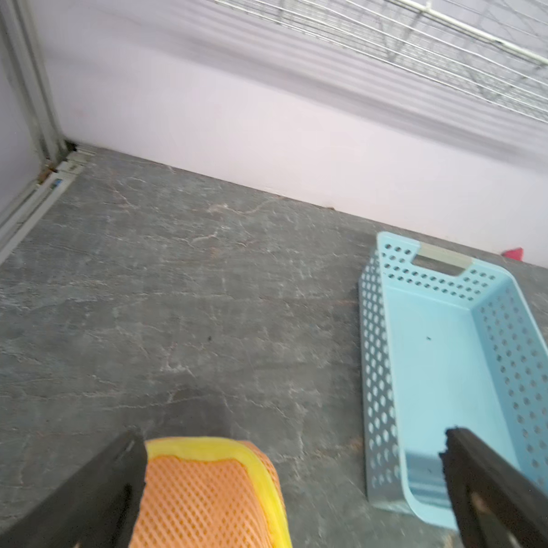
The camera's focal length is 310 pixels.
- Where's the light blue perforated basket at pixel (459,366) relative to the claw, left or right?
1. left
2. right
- 2. right
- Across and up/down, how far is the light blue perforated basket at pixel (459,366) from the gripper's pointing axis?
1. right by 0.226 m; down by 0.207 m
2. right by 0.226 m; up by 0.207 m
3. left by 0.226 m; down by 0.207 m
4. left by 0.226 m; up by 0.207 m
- 1. right by 0.226 m; down by 0.207 m
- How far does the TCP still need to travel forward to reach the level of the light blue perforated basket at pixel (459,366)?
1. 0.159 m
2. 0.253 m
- 2. 0.253 m
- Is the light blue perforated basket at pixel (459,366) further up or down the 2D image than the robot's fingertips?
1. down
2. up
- 2. up
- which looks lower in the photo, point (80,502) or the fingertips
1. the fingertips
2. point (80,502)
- 2. point (80,502)
